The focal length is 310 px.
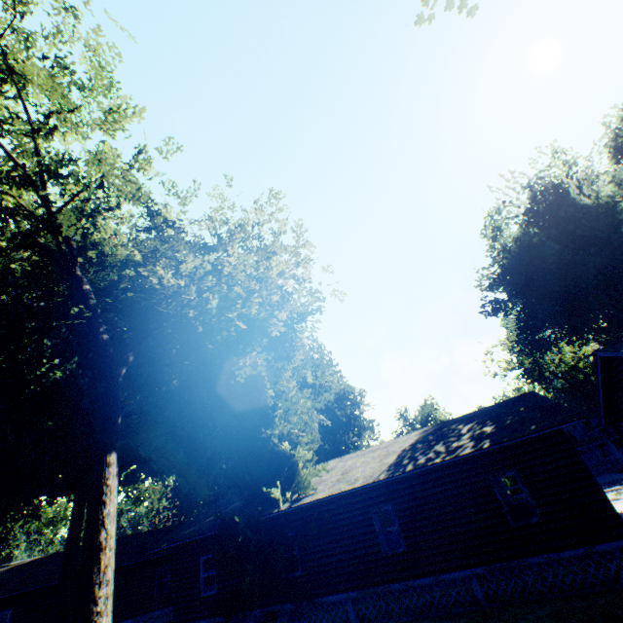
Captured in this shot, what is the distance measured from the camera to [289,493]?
15.1 metres

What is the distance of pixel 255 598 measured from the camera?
42.5 ft

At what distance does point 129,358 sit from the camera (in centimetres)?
1107

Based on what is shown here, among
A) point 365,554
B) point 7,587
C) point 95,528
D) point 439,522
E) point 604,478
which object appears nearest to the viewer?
point 95,528

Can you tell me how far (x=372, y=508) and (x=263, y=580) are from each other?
563 cm

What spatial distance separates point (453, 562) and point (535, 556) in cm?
271

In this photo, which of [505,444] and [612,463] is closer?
[505,444]

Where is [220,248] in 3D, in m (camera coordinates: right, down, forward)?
(-4.86, -3.35, 16.64)

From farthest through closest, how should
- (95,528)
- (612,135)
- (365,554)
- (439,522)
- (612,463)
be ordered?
(612,463) > (612,135) > (365,554) > (439,522) > (95,528)

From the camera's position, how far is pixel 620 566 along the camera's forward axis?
36.3 ft

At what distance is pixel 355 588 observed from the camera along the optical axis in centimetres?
1258

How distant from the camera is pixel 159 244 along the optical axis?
20234mm

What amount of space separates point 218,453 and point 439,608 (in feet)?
44.2

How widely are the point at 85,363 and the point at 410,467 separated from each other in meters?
15.5

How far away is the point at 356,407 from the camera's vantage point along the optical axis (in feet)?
106

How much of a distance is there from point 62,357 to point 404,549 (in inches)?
642

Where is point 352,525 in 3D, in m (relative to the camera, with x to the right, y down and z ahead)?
(1.80, 9.29, 13.55)

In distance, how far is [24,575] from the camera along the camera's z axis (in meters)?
23.5

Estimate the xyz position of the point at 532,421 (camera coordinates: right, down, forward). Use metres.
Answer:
(8.34, 4.16, 11.73)

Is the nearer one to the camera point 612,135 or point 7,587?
point 7,587

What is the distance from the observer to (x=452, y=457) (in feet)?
38.1

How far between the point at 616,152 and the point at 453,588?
3794cm

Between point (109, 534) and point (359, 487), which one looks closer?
point (109, 534)
